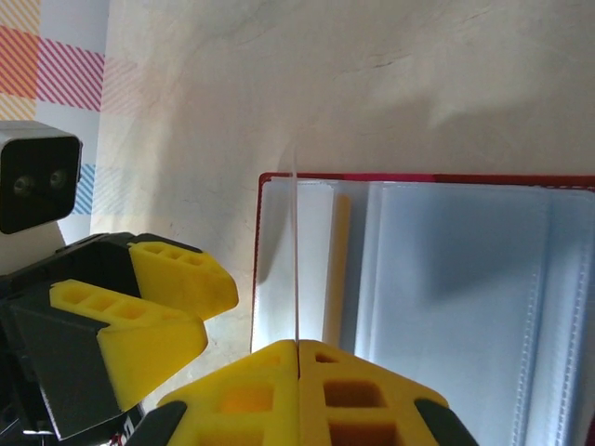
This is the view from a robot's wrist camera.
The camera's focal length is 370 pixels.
Out of the surface at column 520, row 380 and the surface at column 136, row 290, the one further from the camera is the surface at column 136, row 290.
The surface at column 440, row 367 lies at a distance from the surface at column 110, row 48 of about 56.7 centimetres.
For the surface at column 73, row 216 versus the surface at column 110, row 48, the deeper object is the surface at column 73, row 216.
The actual distance between the surface at column 73, row 216 and the surface at column 520, row 380 is close to 67.6 centimetres.
Of the surface at column 559, row 388 and the surface at column 440, row 367, the one farther from the camera is the surface at column 440, row 367.
